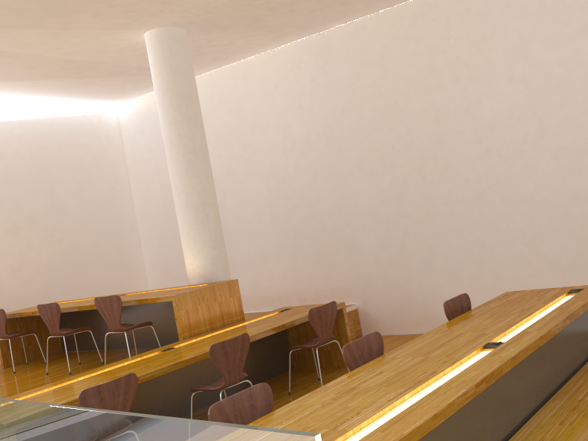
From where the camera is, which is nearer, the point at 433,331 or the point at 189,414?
the point at 433,331

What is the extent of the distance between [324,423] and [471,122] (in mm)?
4553

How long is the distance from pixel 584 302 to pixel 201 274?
3.74 m

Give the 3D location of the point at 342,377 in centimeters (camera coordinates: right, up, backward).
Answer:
(24, -77, -323)

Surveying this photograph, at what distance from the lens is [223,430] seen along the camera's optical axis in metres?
2.18

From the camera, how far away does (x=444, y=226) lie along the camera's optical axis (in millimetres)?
6727

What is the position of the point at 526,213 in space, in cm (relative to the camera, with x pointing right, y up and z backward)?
(220, 7, -618)

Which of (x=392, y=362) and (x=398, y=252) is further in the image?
(x=398, y=252)

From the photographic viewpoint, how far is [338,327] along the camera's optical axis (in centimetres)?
610

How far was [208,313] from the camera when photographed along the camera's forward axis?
230 inches

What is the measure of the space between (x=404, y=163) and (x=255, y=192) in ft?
7.10

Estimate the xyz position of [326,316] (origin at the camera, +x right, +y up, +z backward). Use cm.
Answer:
(27, -79, -545)

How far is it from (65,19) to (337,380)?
4.49 meters

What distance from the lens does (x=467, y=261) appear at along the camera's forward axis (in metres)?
6.61

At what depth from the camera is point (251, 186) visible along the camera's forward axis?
27.4 feet

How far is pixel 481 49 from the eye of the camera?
6277mm

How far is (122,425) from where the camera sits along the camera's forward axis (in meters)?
2.62

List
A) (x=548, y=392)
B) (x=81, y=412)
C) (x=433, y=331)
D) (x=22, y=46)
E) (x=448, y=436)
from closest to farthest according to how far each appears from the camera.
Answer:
(x=448, y=436)
(x=81, y=412)
(x=548, y=392)
(x=433, y=331)
(x=22, y=46)

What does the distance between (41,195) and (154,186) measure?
151 centimetres

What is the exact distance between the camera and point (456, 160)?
6.57m

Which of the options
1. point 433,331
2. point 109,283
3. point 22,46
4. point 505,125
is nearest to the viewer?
point 433,331

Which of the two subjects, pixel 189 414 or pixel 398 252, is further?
pixel 398 252

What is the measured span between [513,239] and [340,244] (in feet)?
6.71
